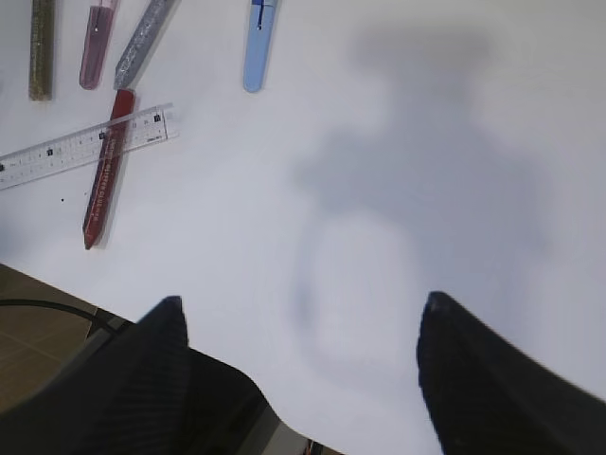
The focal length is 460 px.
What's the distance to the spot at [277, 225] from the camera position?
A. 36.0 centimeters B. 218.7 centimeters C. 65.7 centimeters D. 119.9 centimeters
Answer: A. 36.0 centimeters
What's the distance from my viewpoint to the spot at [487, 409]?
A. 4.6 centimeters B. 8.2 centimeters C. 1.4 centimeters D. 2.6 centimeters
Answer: B. 8.2 centimeters
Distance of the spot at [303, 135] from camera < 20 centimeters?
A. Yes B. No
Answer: B. No
